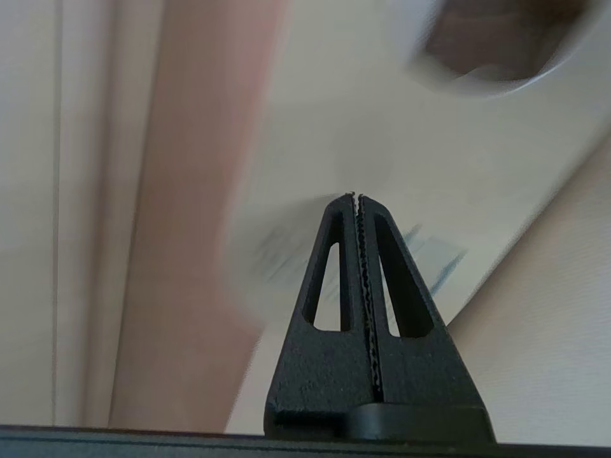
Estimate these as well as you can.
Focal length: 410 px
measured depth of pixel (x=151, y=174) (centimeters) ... 56
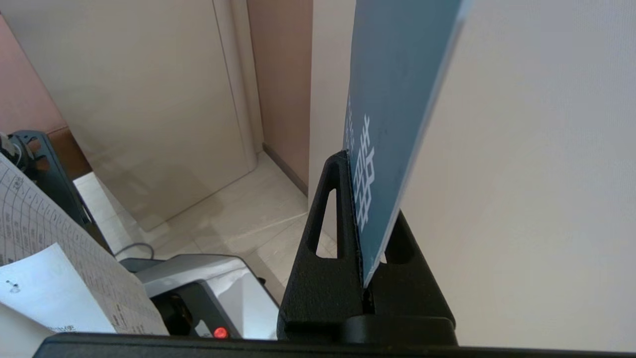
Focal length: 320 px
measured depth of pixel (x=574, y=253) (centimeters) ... 41
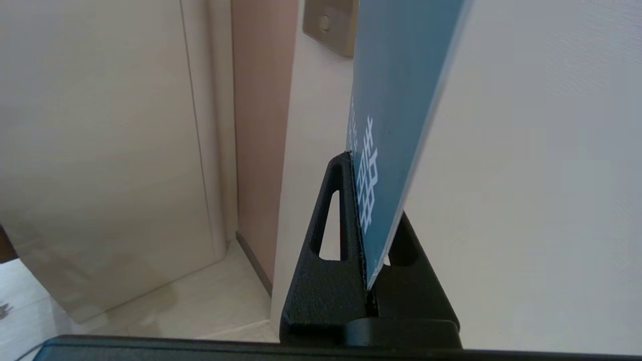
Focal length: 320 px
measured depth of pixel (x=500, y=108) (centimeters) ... 23
